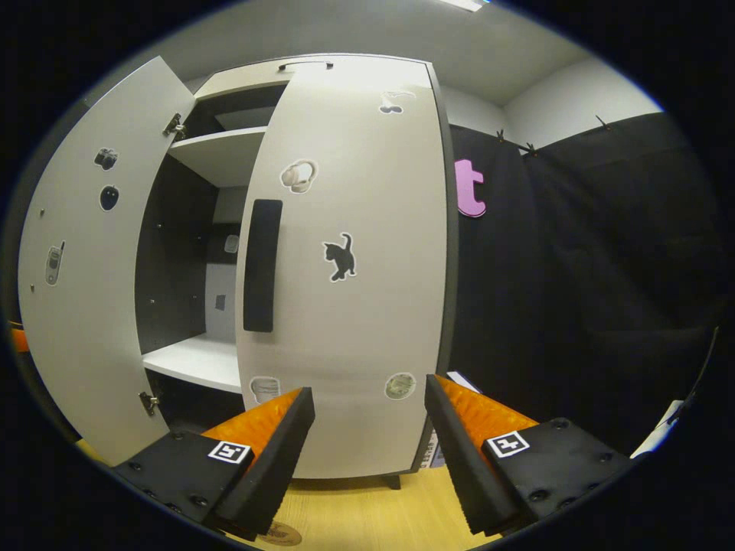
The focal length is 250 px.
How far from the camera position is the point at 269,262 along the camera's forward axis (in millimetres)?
242

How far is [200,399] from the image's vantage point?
491mm

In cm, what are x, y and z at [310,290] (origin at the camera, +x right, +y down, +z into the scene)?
(-6.8, 2.0, 28.6)

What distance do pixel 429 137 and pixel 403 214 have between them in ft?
0.532

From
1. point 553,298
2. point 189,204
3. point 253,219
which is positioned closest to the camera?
point 253,219

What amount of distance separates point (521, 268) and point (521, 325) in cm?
27.1

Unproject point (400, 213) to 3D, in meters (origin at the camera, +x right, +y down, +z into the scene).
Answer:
(0.042, -0.089, 0.302)

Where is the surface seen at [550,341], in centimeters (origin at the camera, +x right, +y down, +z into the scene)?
(80.7, 32.2, 81.5)

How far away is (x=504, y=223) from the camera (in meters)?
0.876

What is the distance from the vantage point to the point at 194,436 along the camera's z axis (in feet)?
0.192

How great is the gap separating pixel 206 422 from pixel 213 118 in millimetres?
875

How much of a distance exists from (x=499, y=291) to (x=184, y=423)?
3.768ft

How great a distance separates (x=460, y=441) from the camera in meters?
0.072

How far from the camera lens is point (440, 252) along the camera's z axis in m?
0.309

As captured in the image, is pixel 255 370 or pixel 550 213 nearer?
pixel 255 370

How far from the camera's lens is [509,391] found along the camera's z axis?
2.815ft

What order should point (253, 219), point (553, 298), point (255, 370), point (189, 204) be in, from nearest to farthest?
point (253, 219)
point (255, 370)
point (189, 204)
point (553, 298)

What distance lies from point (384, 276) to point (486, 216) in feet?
2.537

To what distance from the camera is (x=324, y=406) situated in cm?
28.7

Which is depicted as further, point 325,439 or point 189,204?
point 189,204

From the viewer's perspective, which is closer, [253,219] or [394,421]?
[253,219]

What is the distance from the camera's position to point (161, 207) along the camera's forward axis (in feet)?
1.138

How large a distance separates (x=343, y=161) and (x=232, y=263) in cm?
45.8
